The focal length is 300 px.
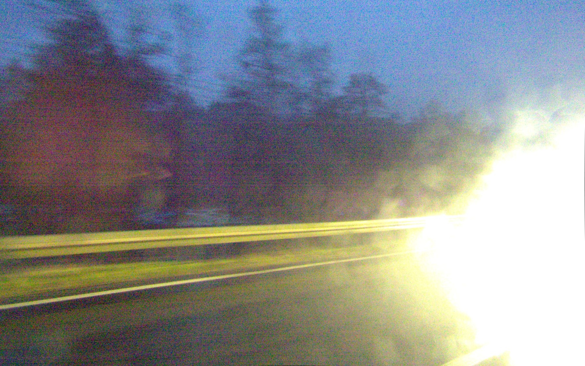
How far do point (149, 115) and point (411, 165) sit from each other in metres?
34.5

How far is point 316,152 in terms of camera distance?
2832cm

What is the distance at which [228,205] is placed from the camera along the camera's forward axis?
33510mm

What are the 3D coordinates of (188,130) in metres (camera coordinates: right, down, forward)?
(-10.28, -5.05, 29.10)

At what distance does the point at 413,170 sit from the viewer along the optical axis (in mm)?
43465

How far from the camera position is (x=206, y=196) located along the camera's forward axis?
19.6 ft

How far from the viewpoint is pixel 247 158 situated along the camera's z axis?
23.2 m

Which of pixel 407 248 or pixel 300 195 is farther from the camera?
pixel 300 195

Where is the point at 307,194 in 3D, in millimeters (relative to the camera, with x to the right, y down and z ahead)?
(1333, 908, 31901)

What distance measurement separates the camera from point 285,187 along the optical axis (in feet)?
74.6

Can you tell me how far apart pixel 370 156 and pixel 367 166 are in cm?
176

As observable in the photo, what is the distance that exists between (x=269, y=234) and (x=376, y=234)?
10.6 feet

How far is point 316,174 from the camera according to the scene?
28528mm

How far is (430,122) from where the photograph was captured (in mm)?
45879

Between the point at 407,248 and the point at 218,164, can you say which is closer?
the point at 407,248

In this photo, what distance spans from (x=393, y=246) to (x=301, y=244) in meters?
23.2

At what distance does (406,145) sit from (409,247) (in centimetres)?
4147

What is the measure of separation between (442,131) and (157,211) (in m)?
39.3

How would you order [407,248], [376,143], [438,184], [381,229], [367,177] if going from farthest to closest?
[438,184] > [376,143] > [367,177] > [381,229] > [407,248]

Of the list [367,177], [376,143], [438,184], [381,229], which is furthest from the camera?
[438,184]

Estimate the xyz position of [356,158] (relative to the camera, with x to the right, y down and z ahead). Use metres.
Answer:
(8.27, -3.43, 40.52)

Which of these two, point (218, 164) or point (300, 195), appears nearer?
point (218, 164)

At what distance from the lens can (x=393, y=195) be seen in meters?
40.6
